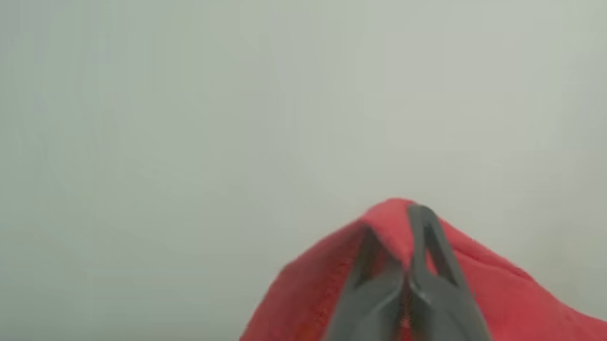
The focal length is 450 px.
**Question:** The spot at (5,275) and the spot at (369,70): distance, in metres? Digits only.
**Answer:** 0.459

**Question:** Work out how far the spot at (530,126) is from the camera's viewpoint. (in metres) Digits only.
**Answer:** 0.583

**Question:** Range to the spot at (324,184), in metres? Digits only.
**Answer:** 0.587

**Question:** Could you check if the spot at (369,70) is closer to the camera than 0.4 m?
**Answer:** nope

**Question:** I want to know how far the spot at (383,135) is from the camera. (in metres) Digits only.
**Answer:** 0.589

**Question:** From the viewpoint of this shot, is the spot at (5,275) under 1 m away?
**Answer:** yep

**Question:** Report the depth value at the spot at (444,148). (in metres) Digits only.
**Answer:** 0.610

